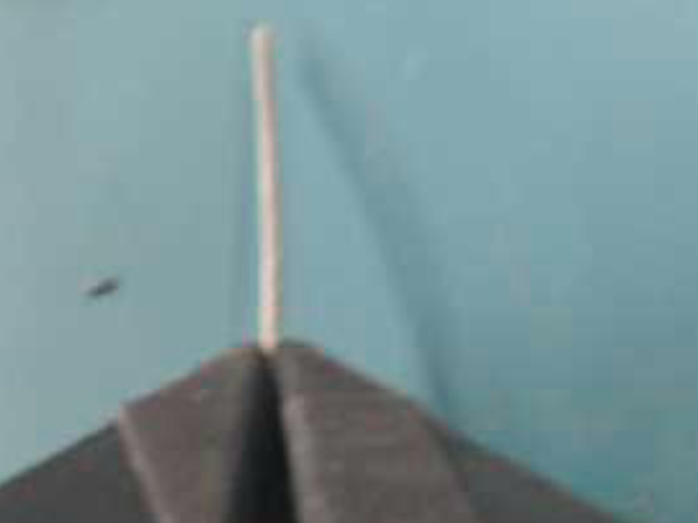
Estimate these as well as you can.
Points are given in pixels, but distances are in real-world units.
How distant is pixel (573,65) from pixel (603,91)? Straight line: 5 mm.
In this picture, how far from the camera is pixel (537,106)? About 206 mm.
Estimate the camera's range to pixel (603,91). The depth is 206 mm.
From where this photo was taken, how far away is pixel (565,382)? It's roughly 195 mm from the lens.
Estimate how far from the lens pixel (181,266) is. It's roughly 201 mm from the lens.
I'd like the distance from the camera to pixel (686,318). About 196 mm.
